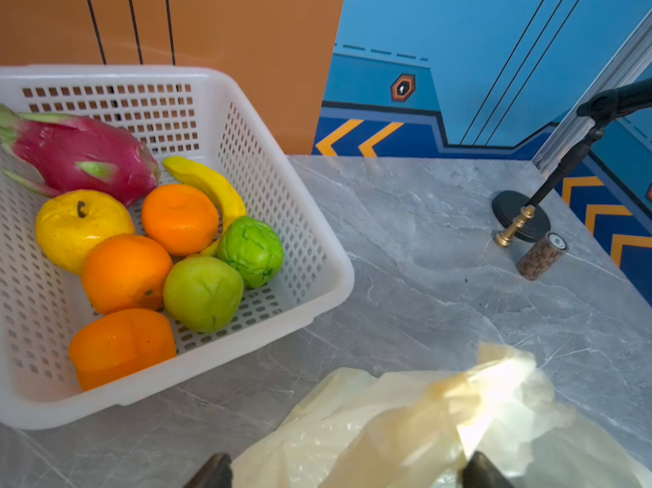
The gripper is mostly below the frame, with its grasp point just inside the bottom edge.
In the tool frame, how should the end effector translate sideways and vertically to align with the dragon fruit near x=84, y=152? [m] 0.257m left; 0.046m up
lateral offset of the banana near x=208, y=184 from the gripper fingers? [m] 0.174m left
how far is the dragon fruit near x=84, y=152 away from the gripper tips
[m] 0.383m
